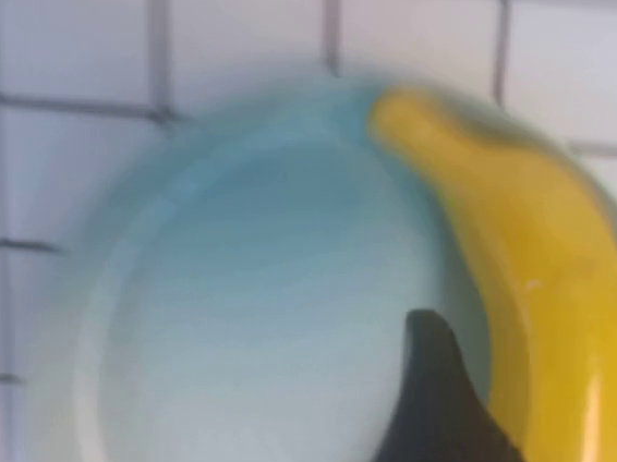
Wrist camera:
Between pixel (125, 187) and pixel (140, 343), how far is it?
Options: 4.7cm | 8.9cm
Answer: 4.7cm
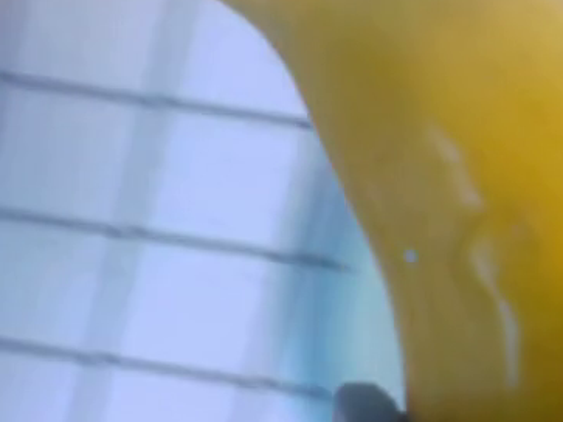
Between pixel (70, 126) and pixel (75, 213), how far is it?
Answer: 2.5cm.
